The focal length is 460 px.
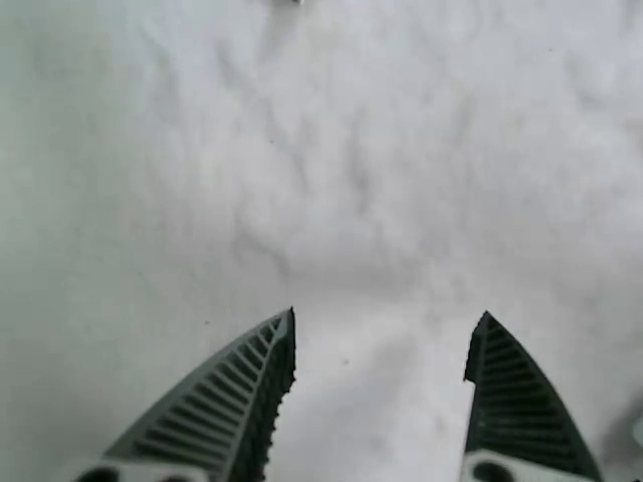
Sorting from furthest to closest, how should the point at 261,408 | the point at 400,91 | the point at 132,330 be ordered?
the point at 132,330
the point at 400,91
the point at 261,408

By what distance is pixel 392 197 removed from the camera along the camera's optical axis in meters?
0.127

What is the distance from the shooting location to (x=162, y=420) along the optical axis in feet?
0.282

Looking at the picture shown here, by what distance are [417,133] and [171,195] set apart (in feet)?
0.238

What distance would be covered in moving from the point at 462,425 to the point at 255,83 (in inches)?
4.57

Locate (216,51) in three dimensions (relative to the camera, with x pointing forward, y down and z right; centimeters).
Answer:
(12.6, -5.1, -2.6)

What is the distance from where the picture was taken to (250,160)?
5.12 inches

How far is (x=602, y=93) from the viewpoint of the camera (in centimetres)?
11.5

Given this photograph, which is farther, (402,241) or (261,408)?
(402,241)

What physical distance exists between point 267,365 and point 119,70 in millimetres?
92

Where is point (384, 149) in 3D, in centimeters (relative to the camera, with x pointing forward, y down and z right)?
(12.5, -2.4, 2.0)

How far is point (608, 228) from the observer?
0.399 ft

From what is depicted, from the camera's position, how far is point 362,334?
135 millimetres

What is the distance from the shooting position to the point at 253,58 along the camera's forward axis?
12.5 centimetres

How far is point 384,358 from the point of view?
13.6cm

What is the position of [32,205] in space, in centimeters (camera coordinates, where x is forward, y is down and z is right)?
(14.1, -0.9, -8.6)

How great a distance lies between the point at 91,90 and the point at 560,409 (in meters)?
0.140

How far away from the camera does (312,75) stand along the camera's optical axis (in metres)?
0.124

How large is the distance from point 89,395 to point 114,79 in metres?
0.100

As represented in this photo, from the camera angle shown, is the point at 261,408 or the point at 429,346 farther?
the point at 429,346

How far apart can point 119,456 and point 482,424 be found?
64 millimetres

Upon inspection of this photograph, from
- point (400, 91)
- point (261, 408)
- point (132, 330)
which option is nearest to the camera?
point (261, 408)
